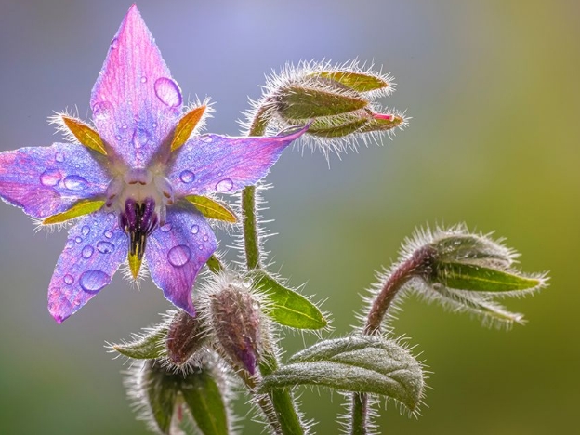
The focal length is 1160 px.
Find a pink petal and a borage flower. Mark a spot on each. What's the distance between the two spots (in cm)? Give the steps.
Pink petal: pixel (134, 95), depth ≈ 8.4 cm
Borage flower: pixel (129, 178), depth ≈ 8.8 cm
Offset in the image plane ≈ 0.6 cm
Depth offset = 8.8 - 8.4 = 0.4 cm
Total distance = √(offset in the image plane² + depth offset²) = √(0.6² + 0.4²) = 0.7 cm
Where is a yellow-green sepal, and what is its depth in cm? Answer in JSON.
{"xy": [74, 211], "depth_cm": 8.9}
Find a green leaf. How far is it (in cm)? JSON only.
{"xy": [355, 368], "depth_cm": 8.4}
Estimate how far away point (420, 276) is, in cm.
10.1
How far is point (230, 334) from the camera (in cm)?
8.3
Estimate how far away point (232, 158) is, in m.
0.08
